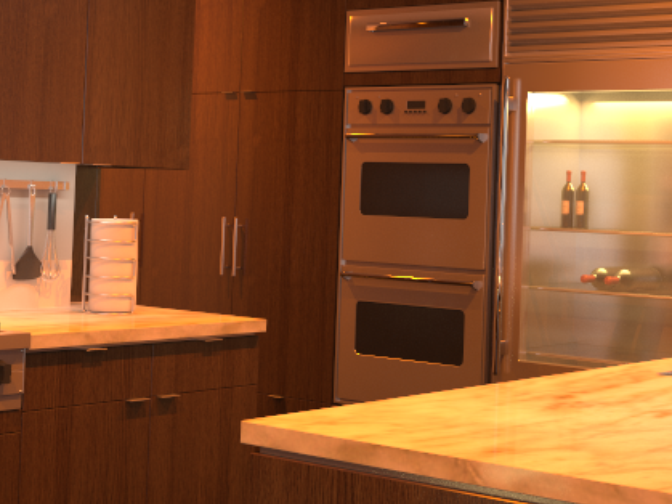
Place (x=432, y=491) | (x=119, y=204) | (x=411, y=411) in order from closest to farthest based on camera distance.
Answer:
(x=432, y=491) < (x=411, y=411) < (x=119, y=204)

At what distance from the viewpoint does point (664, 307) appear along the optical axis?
4953 mm

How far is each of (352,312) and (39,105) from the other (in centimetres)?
202

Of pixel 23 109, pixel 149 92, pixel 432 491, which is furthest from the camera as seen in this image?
pixel 149 92

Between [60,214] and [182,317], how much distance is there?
0.57 metres

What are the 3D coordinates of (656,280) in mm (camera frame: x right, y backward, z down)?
(1132, -4974, 100)

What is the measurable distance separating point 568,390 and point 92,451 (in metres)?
1.56

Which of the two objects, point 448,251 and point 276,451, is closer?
point 276,451

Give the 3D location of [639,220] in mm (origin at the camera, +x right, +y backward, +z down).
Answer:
(1081, -5017, -110)

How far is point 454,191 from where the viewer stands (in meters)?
5.53

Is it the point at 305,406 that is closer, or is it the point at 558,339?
the point at 558,339

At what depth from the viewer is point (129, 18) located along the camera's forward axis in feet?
14.6

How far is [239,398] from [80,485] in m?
0.63

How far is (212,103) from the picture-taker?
6.40 m

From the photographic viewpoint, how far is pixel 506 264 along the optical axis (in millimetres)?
5356

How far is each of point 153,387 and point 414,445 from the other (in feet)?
6.55

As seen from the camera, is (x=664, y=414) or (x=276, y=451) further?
(x=664, y=414)

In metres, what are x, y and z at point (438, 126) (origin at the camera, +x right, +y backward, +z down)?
(0.41, -5.59, -0.50)

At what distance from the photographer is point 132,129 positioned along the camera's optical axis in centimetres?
448

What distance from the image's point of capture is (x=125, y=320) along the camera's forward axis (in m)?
4.28

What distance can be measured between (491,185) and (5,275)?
188cm

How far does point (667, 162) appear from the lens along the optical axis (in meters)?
4.94

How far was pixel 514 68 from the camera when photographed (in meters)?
5.32
